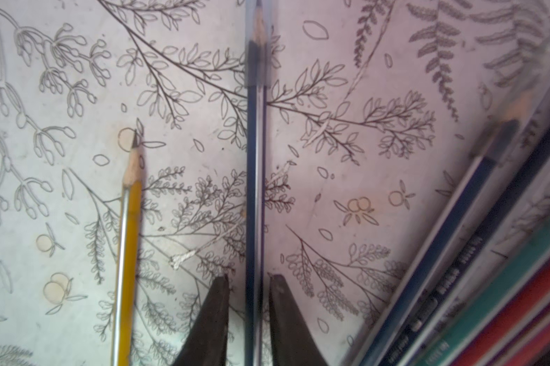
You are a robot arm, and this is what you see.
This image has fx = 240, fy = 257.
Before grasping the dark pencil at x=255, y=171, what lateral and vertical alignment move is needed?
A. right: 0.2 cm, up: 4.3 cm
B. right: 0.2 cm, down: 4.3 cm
A.
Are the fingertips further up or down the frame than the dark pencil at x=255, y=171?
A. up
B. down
B.
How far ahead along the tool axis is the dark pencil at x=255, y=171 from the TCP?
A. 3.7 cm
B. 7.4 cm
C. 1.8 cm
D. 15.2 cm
C.
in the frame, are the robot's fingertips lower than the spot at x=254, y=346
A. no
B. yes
A.
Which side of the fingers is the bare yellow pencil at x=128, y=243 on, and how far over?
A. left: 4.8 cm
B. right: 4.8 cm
A.
